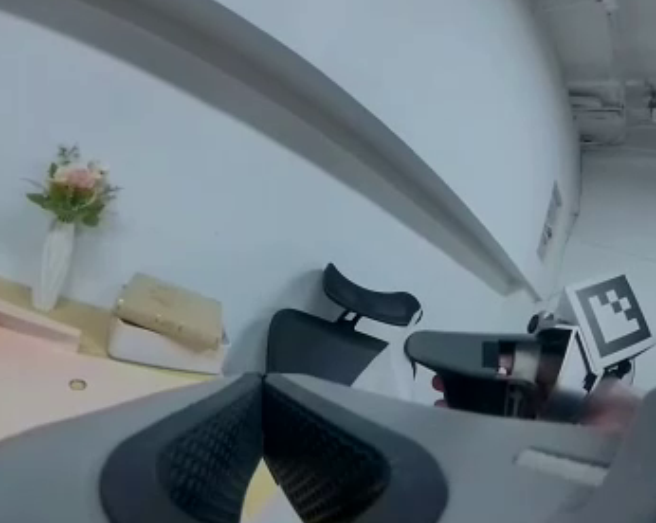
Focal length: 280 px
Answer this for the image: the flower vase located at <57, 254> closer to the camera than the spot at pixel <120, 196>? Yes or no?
yes
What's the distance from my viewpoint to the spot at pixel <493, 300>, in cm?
208.8
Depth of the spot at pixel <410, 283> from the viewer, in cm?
133.2
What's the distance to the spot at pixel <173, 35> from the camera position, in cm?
50.5
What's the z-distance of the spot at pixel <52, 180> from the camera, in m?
0.364
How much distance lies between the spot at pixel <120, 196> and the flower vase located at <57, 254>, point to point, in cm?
20.6
